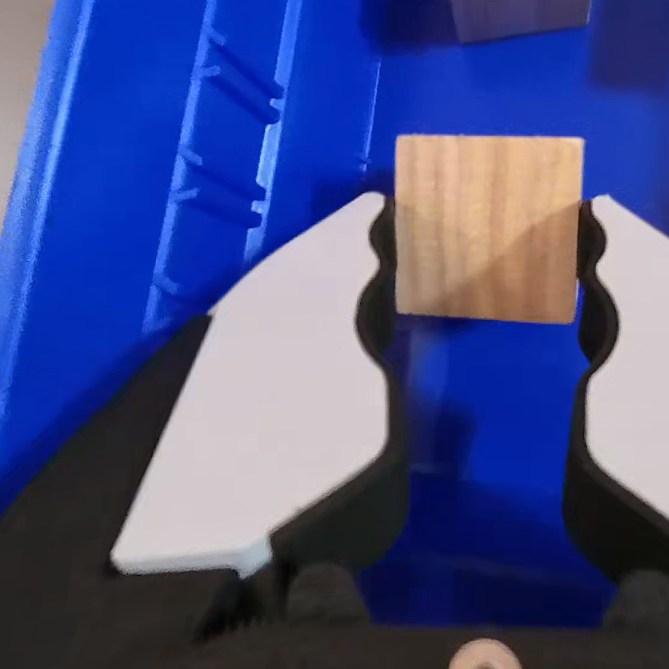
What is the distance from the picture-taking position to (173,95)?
115 mm

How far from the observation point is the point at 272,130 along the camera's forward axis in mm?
142

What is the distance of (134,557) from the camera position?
0.241 feet

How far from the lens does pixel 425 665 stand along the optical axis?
0.183ft

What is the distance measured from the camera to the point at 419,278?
0.138m

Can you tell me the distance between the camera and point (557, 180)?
0.403 ft
